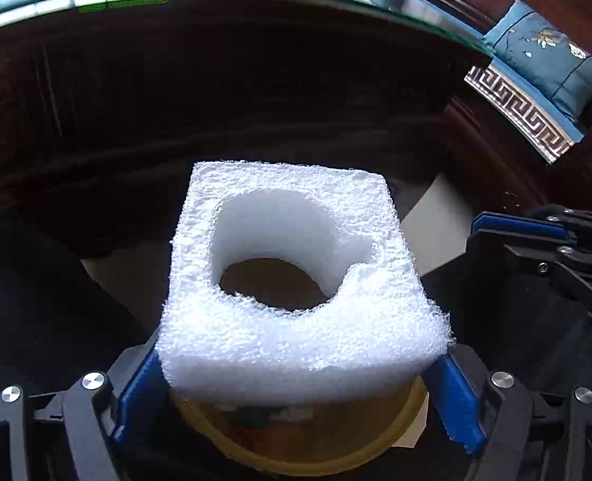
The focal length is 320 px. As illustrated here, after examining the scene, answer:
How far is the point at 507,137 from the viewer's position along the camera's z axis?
0.66 m

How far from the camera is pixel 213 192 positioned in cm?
11.5

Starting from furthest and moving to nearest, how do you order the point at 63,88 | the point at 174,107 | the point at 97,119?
the point at 174,107
the point at 97,119
the point at 63,88

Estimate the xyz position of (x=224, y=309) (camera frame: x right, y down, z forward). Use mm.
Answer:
(-19, 19, 86)

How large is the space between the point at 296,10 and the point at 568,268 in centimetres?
23.2

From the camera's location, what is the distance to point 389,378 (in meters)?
0.09

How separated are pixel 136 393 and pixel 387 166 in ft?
1.43

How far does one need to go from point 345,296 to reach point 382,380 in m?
0.03

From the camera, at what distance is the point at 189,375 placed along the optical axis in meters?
0.08

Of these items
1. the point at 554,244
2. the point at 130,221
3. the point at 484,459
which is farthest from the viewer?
the point at 130,221

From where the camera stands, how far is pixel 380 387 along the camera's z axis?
89 millimetres

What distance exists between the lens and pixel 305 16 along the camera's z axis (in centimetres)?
20.0

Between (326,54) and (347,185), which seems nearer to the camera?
(347,185)

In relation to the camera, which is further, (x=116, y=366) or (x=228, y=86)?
(x=228, y=86)

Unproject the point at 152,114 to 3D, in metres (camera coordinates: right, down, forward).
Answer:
(-0.115, -0.100, 0.228)

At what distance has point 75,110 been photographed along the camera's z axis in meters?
0.18

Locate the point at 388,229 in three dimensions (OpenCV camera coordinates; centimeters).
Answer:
(3.4, -0.4, 11.5)

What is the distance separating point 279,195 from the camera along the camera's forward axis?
0.12 m

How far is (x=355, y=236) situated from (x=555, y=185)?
0.77 meters

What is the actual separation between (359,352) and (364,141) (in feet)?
1.14

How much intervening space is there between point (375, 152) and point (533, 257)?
1.052 feet

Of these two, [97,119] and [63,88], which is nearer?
[63,88]

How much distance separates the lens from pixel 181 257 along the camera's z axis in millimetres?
96
